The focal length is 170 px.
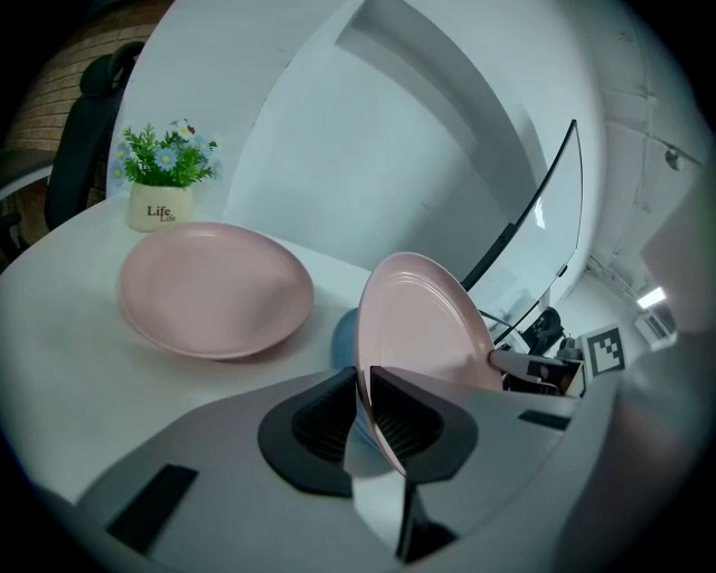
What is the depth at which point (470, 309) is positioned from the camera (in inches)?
8.47

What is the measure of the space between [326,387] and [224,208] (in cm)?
41.4

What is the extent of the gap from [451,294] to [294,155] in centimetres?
54.3

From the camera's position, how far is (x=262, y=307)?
211mm

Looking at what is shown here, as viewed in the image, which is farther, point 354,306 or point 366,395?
point 354,306

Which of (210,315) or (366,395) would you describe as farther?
(210,315)

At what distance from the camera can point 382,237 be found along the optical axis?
661 millimetres

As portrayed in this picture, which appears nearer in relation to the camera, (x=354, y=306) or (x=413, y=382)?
(x=413, y=382)

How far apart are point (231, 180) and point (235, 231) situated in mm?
126

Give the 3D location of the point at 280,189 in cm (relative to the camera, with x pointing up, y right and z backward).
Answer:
(29.7, -25.1, -45.0)

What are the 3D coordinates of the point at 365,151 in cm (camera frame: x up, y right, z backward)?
(42.5, 1.2, -45.1)

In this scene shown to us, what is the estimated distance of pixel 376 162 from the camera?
0.481m

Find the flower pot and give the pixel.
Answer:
[160, 204]

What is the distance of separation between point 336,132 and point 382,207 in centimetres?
29.4

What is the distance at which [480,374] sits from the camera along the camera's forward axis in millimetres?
180

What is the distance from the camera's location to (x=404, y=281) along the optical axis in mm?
184

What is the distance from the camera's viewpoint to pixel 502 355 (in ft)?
0.586

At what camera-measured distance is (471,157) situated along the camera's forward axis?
0.527m
